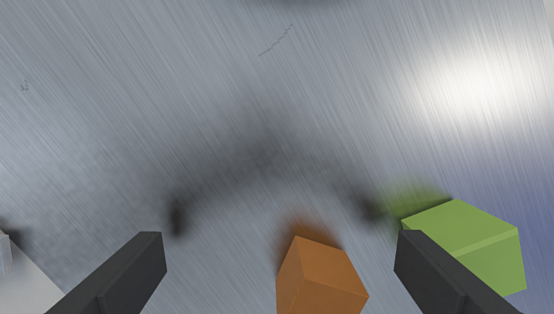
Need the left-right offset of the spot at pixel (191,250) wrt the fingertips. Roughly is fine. left by 5 cm
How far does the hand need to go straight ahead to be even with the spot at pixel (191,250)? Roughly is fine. approximately 1 cm
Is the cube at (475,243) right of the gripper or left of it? right
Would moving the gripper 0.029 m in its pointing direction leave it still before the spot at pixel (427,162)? nope
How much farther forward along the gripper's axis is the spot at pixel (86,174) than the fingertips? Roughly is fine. approximately 1 cm
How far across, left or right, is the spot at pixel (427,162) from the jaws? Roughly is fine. right by 7 cm
